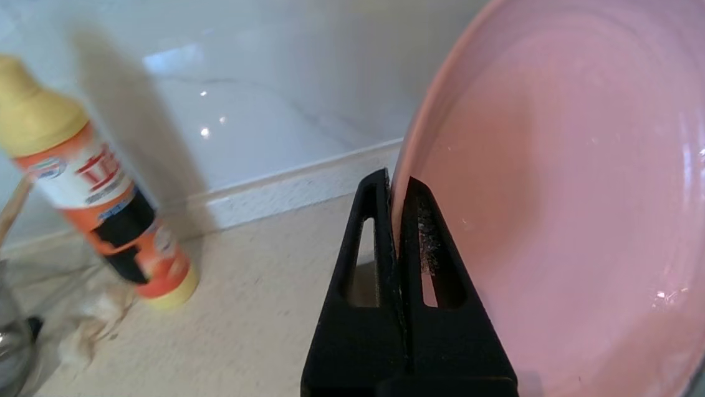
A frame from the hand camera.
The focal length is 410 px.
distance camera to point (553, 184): 0.176 meters
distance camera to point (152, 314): 0.379 meters
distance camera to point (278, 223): 0.446 meters
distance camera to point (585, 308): 0.187 meters
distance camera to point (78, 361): 0.346 meters
